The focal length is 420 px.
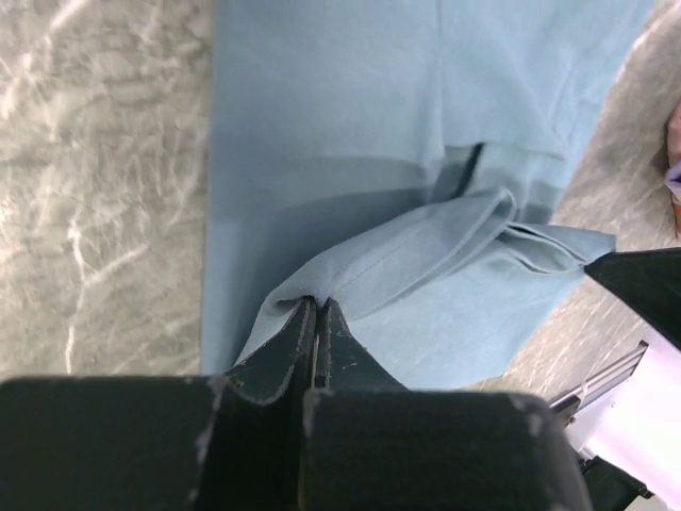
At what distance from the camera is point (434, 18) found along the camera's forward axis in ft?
0.61

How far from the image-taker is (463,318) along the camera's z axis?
10.96 inches

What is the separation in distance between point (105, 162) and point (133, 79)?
32mm

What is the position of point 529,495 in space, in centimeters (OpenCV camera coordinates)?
(1.3, 1.7, 2.9)

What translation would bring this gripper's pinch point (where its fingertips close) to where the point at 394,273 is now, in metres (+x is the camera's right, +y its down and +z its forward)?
(0.034, -0.010, 0.063)

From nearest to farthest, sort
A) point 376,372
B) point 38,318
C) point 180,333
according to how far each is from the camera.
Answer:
point 376,372 → point 38,318 → point 180,333

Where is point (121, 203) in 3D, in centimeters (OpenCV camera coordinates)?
(-8.5, -2.1, 16.2)

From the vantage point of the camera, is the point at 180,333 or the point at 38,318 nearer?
the point at 38,318

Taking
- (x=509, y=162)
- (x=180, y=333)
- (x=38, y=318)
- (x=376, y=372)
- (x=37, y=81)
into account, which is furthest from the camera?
(x=509, y=162)

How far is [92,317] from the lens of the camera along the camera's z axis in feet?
0.58

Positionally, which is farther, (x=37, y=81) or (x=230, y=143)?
(x=230, y=143)

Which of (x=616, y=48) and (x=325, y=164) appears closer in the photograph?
(x=325, y=164)

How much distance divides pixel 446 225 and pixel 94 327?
0.18 m

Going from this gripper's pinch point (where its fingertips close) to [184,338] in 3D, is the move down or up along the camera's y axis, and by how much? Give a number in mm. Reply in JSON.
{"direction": "down", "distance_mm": 22}

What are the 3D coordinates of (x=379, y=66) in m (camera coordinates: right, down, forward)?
(0.018, -0.086, 0.187)

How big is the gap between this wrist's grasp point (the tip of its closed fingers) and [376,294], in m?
0.07

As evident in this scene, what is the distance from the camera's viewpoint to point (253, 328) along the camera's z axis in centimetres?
21.1

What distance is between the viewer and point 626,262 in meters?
0.26

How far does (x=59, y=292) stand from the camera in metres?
0.17

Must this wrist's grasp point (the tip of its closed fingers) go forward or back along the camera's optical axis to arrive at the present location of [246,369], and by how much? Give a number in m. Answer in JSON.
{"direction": "back", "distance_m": 0.065}

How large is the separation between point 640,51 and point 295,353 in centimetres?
33.6

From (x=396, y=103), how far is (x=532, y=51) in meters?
0.09

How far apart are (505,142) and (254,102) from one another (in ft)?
0.49

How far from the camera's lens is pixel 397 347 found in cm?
26.7

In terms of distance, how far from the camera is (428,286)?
23.9cm

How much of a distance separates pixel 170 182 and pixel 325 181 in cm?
7.1

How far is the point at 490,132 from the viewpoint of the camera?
23.3 cm
